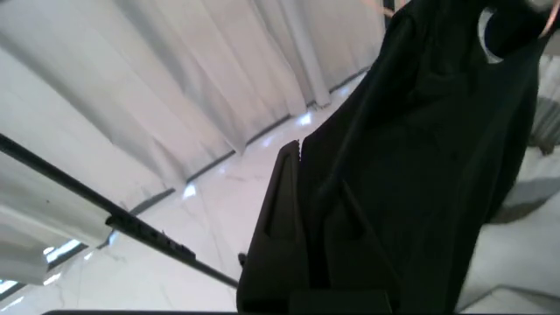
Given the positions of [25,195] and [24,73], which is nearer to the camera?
[24,73]

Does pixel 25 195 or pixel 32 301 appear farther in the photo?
pixel 32 301

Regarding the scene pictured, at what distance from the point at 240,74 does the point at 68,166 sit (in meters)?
0.905

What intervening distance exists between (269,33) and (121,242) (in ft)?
4.395

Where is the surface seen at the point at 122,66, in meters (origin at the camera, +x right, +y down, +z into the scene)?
(-0.630, -0.376, 1.133)

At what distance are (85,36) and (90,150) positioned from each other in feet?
1.703

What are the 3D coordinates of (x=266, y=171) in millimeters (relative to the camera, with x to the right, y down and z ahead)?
(-64, 64, 1481)

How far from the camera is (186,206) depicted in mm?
1548

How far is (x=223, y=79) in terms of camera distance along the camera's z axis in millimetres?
1381

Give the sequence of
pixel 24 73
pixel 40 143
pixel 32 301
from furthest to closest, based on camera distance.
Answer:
pixel 32 301 → pixel 40 143 → pixel 24 73

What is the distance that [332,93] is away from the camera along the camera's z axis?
1653 millimetres

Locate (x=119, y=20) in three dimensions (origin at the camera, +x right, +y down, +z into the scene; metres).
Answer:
(-0.580, -0.507, 1.023)

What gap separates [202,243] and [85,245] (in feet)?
2.531

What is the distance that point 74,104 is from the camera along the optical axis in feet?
3.738

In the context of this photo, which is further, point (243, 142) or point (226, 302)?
point (243, 142)

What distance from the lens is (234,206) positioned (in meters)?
1.436

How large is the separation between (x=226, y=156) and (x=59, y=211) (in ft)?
2.804

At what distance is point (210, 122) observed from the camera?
4.714ft

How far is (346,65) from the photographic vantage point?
62.48 inches

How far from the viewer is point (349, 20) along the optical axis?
141.5cm

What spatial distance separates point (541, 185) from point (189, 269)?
1.313m

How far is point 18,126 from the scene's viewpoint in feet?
3.591

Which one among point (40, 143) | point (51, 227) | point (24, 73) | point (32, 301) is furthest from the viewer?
point (32, 301)
